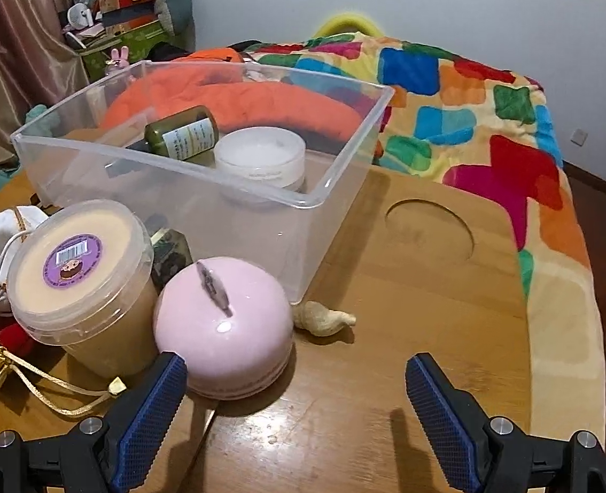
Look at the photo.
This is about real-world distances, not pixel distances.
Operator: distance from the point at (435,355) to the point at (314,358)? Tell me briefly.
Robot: 6.6 cm or so.
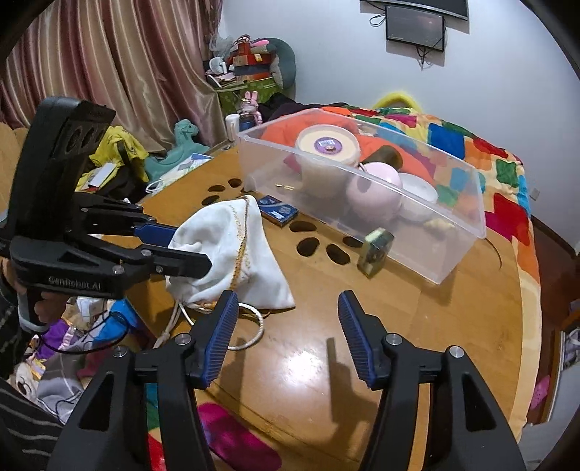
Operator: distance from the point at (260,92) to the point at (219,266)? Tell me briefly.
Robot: 172.8 cm or so.
